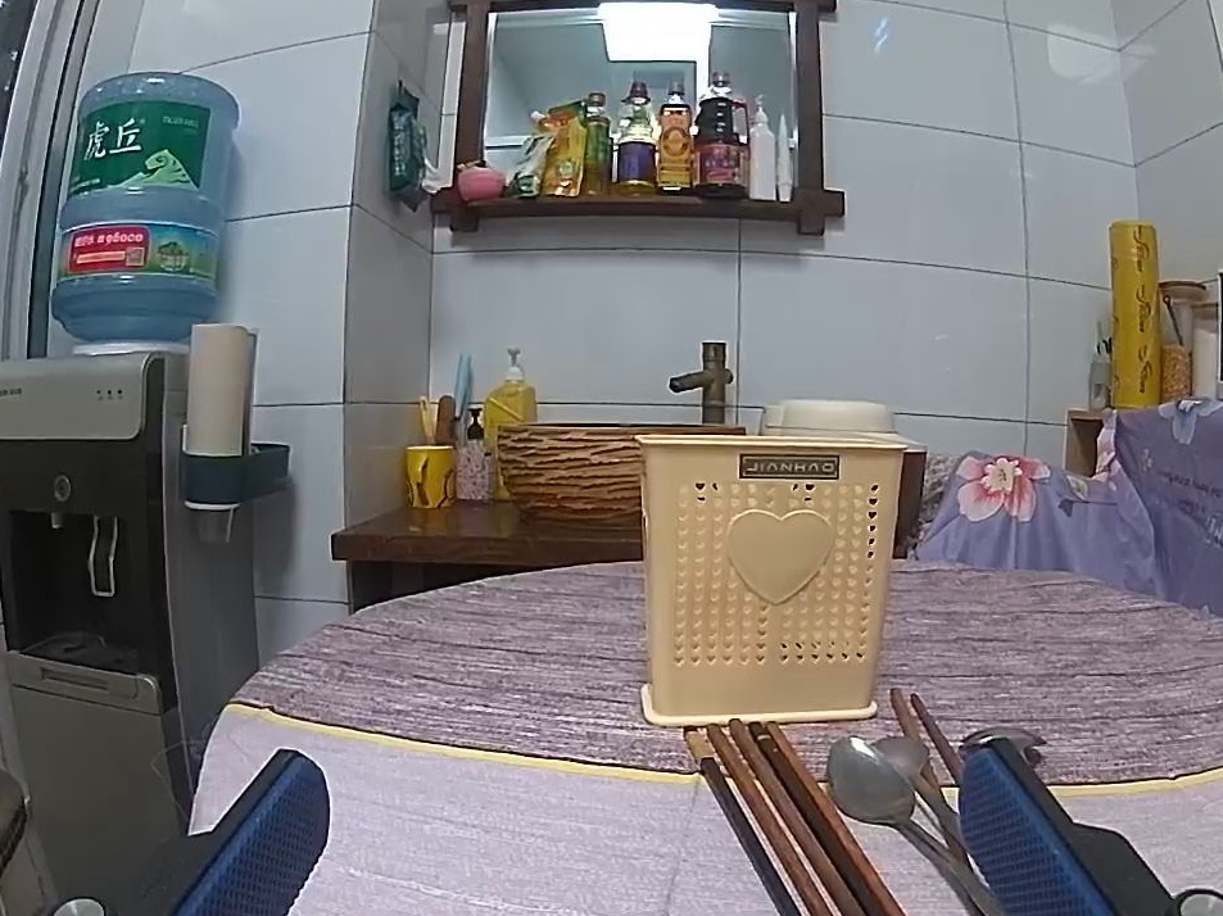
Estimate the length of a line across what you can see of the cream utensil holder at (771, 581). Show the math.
Real span: about 13.3 cm
Edges: (644, 579), (888, 579)
Span in the image = 888 - 644 = 244 px
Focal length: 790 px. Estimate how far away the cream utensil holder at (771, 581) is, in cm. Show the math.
Distance = focal length * real span / span in the image = 790 * 13.3 / 244 = 43.1 cm
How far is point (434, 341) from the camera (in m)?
1.466
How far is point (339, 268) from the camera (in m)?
1.055
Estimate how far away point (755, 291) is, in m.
1.434
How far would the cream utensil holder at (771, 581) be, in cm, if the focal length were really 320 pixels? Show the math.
Distance = focal length * real span / span in the image = 320 * 13.3 / 244 = 17.4 cm
